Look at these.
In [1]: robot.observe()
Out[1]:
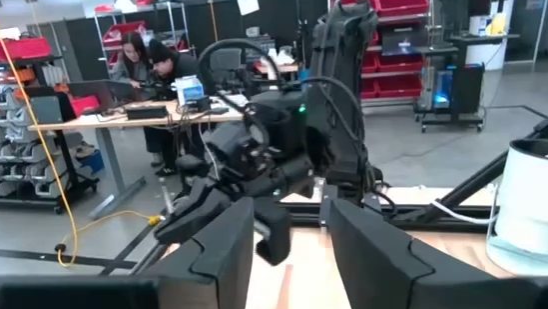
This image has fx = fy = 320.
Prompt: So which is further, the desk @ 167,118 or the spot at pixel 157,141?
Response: the spot at pixel 157,141

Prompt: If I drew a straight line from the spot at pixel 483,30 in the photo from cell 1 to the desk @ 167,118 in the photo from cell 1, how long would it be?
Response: approx. 321 centimetres

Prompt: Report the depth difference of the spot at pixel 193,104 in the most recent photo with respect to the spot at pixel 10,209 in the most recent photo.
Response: approx. -59 centimetres

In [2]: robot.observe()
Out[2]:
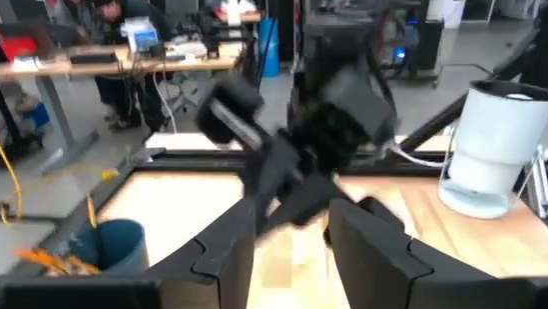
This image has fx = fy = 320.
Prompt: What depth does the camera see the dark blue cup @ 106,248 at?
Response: approx. 35 centimetres

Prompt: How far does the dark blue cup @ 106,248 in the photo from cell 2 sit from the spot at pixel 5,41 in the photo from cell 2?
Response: approx. 251 centimetres

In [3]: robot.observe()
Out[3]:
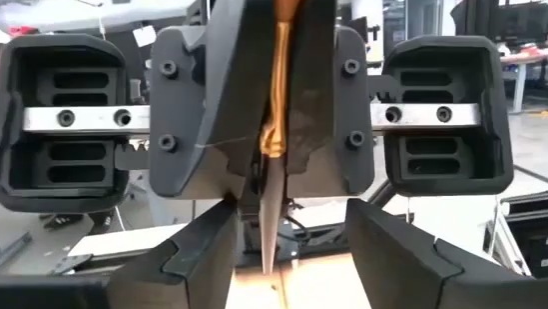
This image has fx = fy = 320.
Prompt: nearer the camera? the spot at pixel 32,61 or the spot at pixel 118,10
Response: the spot at pixel 32,61

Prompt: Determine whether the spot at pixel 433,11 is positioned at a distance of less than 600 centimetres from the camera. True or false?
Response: true

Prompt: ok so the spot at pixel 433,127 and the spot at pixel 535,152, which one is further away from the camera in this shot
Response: the spot at pixel 535,152

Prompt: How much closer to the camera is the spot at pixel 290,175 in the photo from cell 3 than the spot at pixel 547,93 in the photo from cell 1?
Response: 425 centimetres

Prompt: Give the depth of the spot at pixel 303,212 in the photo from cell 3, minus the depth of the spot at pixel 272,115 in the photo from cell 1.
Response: 33 centimetres

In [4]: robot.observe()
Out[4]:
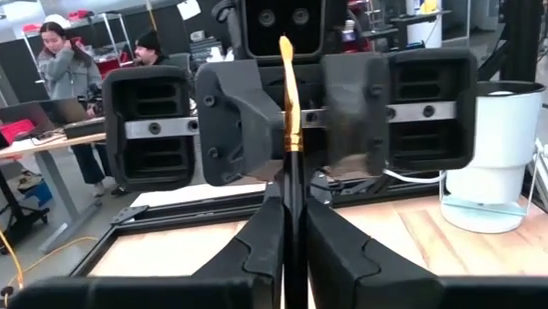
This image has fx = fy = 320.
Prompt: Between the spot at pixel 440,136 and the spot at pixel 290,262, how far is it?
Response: approx. 13 centimetres

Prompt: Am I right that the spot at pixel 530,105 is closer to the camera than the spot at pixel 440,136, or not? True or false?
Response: false

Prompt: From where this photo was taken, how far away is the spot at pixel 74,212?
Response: approx. 256 centimetres

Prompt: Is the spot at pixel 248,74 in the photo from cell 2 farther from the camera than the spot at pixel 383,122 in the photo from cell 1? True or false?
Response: false

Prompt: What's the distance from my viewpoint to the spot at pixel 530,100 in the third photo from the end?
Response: approx. 42 centimetres

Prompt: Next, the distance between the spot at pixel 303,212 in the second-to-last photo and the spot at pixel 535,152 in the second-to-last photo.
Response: approx. 352 centimetres

